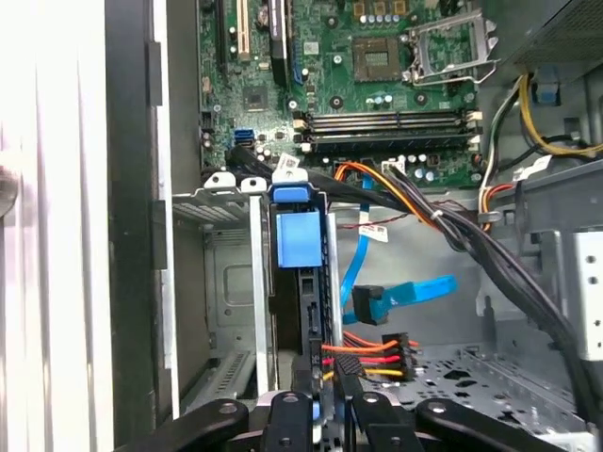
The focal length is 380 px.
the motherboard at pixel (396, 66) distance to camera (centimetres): 33.0
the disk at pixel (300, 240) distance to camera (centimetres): 18.0
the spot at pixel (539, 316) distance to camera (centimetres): 21.0
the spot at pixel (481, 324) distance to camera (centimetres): 33.5
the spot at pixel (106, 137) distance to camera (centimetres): 16.7
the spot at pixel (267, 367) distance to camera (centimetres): 18.1
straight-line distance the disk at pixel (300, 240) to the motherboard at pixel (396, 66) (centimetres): 22.9
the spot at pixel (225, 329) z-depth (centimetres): 33.0
